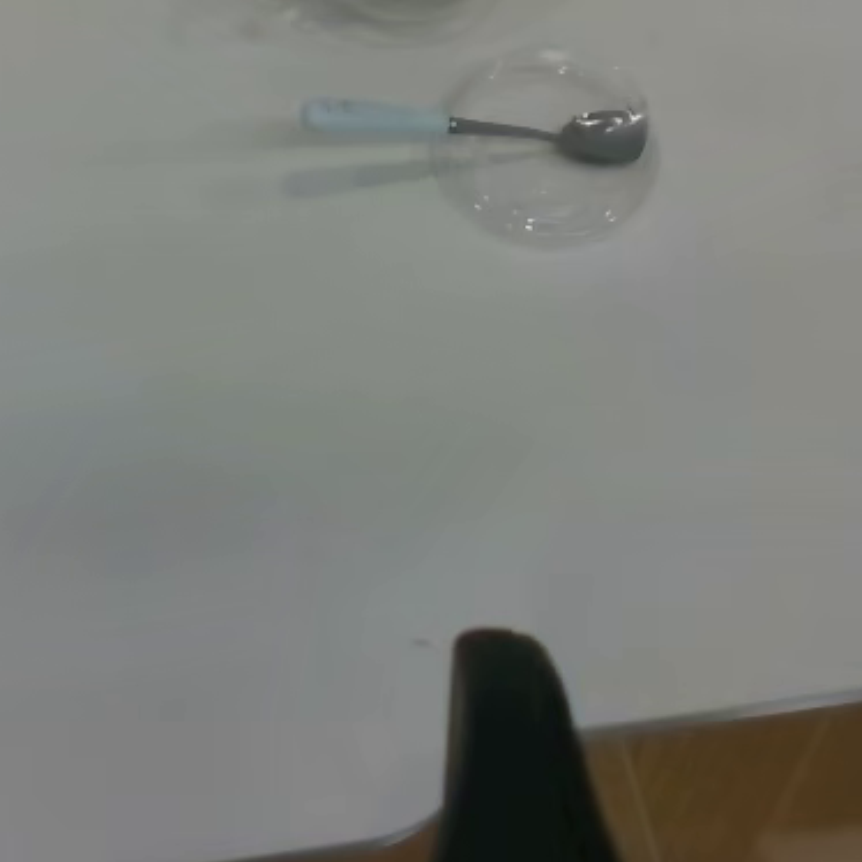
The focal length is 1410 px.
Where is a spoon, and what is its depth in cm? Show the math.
Location: (609, 134)
Edge pixels: (304, 125), (645, 137)
Span in the image = √((645 − 304)² + (137 − 125)²) = 341 px
Actual span ≈ 13.3 cm
Distance from the camera = focal length × actual span / span in the image = 1410 × 13.3 / 341 = 55.0 cm
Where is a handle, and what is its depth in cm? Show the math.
Location: (328, 114)
Edge pixels: (302, 114), (447, 121)
Span in the image = √((447 − 302)² + (121 − 114)²) = 145 px
Actual span ≈ 5.8 cm
Distance from the camera = focal length × actual span / span in the image = 1410 × 5.8 / 145 = 56.4 cm
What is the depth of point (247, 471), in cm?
49.6
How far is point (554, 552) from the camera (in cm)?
48.8
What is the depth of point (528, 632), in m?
0.47
